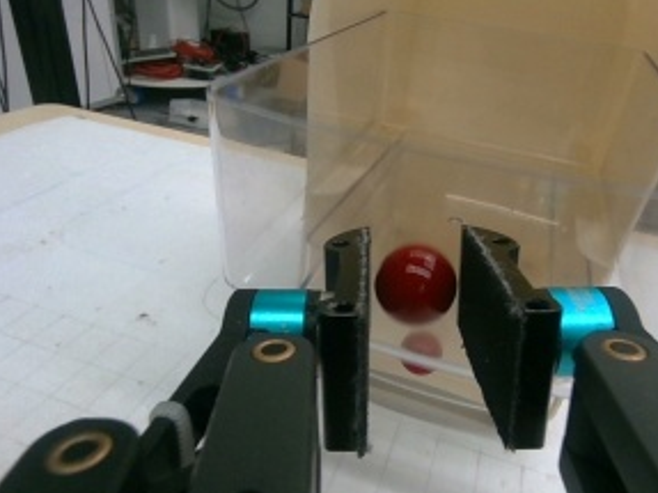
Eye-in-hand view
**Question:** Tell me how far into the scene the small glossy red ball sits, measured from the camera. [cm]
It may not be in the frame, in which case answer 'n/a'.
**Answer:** Approximately 9.7 cm.

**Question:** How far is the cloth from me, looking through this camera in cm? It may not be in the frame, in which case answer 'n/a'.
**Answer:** n/a

